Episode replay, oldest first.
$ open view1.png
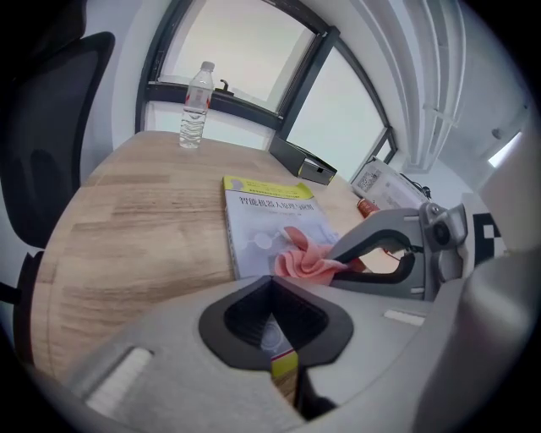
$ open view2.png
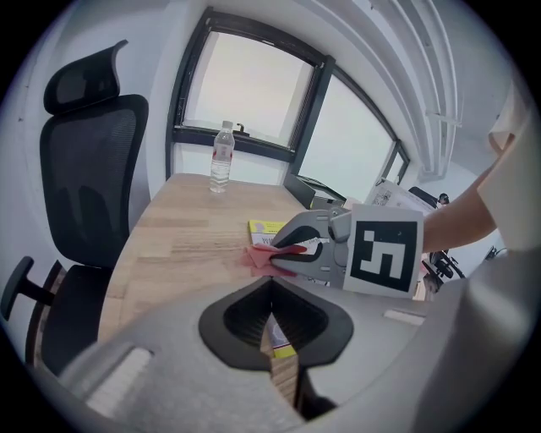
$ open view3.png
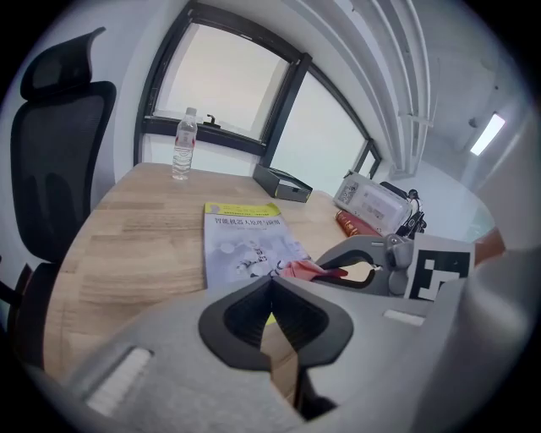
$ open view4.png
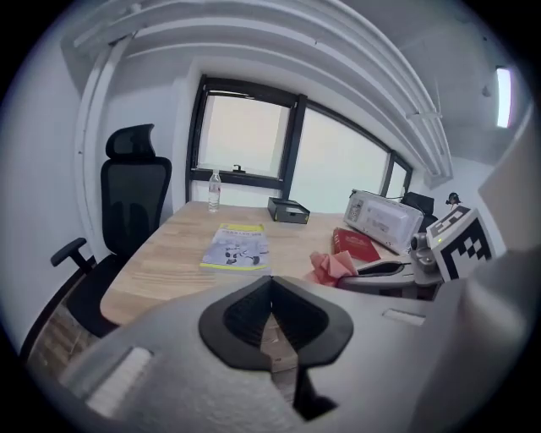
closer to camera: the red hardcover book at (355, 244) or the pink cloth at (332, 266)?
The pink cloth
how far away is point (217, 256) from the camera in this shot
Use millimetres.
About 327 mm
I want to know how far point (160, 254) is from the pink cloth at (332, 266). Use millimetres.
About 430 mm
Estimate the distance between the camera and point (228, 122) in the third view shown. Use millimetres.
About 771 mm
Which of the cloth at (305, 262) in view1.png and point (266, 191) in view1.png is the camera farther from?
Point (266, 191) in view1.png
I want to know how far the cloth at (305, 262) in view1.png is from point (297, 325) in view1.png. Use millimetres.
About 60 mm
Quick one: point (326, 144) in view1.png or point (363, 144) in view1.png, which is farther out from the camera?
Point (363, 144) in view1.png
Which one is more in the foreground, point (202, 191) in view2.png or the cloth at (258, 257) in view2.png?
The cloth at (258, 257) in view2.png
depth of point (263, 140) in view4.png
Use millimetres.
About 1102 mm
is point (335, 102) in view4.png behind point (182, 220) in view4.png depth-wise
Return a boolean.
True
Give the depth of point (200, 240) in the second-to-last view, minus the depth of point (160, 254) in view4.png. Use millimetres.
-95 mm
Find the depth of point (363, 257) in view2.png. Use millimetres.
About 91 mm
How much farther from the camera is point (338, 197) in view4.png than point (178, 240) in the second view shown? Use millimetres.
1262 mm
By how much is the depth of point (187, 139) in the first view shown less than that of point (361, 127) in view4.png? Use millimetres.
938 mm
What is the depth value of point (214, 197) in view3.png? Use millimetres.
About 343 mm
